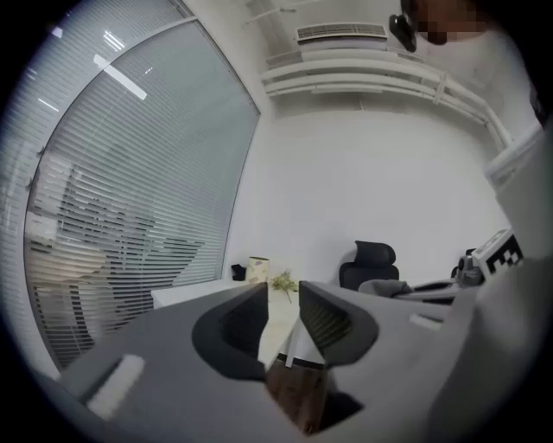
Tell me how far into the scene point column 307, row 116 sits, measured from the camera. 48.0 in
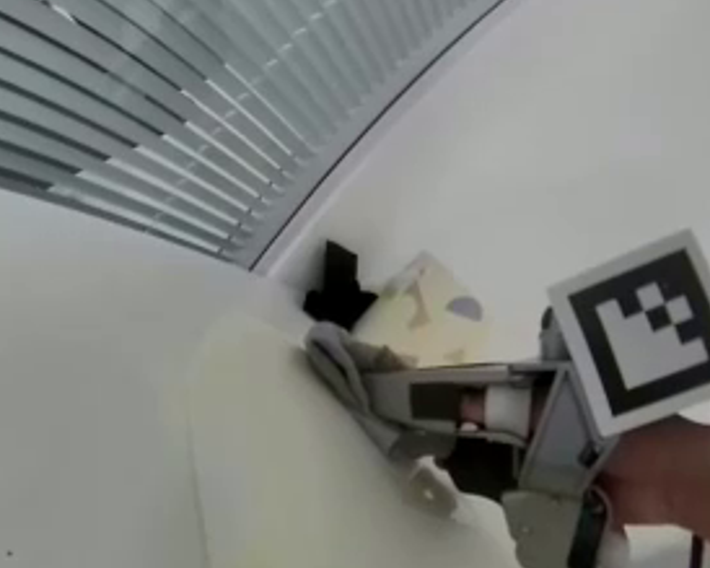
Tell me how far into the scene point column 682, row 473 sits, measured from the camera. 5.3 in
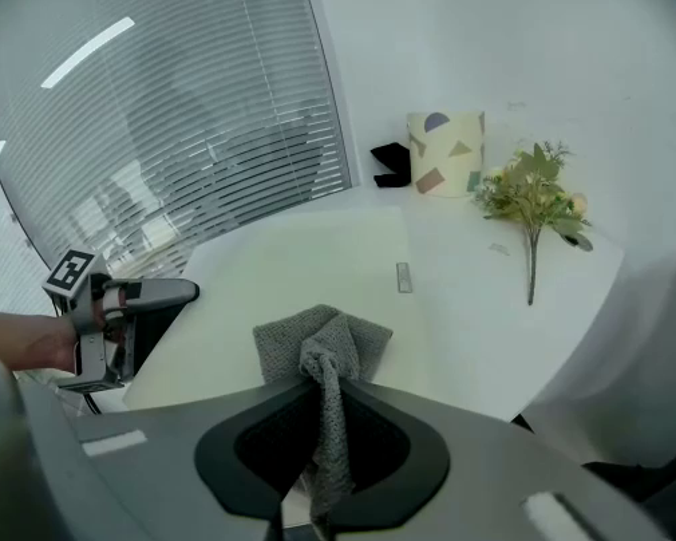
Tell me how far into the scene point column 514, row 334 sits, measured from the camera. 6.0 in
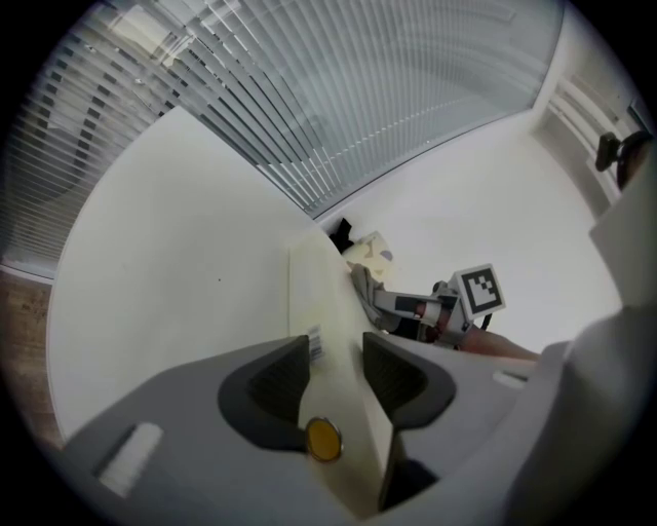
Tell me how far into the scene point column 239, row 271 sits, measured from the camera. 4.6 in
